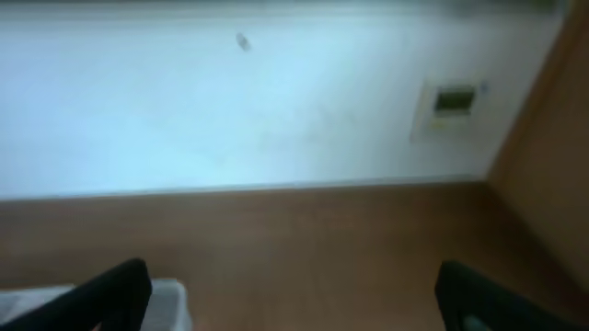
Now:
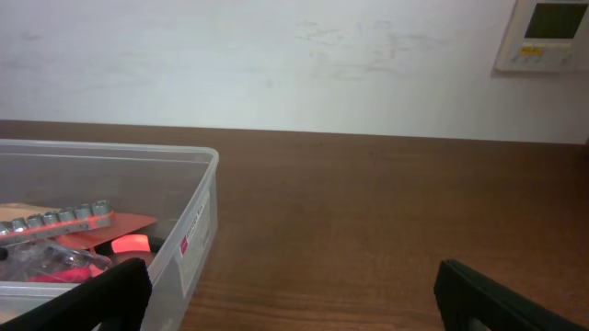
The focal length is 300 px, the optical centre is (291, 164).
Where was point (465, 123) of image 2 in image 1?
[389, 174]
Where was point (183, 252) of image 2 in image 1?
out of view
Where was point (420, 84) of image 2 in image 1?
[351, 149]
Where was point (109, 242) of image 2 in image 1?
out of view
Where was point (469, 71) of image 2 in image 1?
[391, 138]
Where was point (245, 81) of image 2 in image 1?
[199, 154]
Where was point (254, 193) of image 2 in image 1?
[216, 277]
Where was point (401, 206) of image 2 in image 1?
[330, 278]
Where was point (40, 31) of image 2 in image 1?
out of view
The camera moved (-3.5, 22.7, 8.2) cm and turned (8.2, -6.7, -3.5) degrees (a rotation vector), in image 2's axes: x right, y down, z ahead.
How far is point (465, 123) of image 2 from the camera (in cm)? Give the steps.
In image 1: (389, 174)
Lens distortion: small
Without the rotation = (389, 174) rotated by (-8.2, 6.7, 3.5) degrees = (429, 227)
Parallax in y = 227 − 123 = 104 px
Pixels from centre = 227 − 164 = 63 px
Depth = (focal length × move down − pixels from centre × move ahead) ÷ parallax = (300 × 22.7 − 63 × 8.2) ÷ 104 = (6810 − 516.6) ÷ 104 = 6293.4 ÷ 104 = 60.5 cm
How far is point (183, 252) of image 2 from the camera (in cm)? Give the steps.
In image 1: out of view, so can't triangulate
Depth ≈ 23.1 cm
